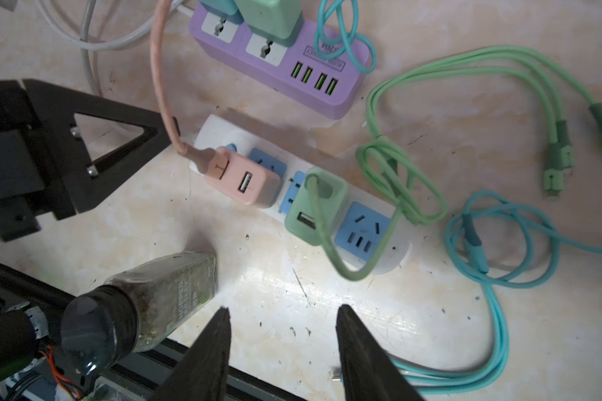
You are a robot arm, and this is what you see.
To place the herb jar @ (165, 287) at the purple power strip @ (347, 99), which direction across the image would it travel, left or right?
right
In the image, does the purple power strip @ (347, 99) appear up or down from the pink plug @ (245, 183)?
up
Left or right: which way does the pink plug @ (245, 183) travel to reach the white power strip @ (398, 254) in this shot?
right
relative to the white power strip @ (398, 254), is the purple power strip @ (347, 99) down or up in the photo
up
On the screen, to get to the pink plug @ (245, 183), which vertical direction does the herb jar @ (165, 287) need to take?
up
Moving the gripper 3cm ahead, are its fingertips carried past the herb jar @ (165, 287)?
no
